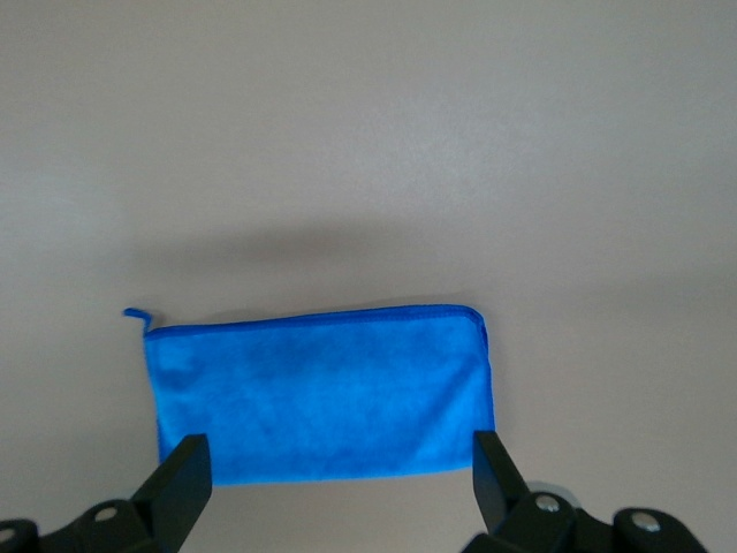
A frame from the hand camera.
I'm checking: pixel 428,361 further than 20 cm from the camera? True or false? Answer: True.
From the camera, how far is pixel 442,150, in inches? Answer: 13.8 in.
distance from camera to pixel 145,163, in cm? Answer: 35.3 cm.
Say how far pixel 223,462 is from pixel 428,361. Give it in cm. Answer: 20.5 cm.
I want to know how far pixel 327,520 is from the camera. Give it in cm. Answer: 40.9 cm.
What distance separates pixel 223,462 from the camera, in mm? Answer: 397 mm.
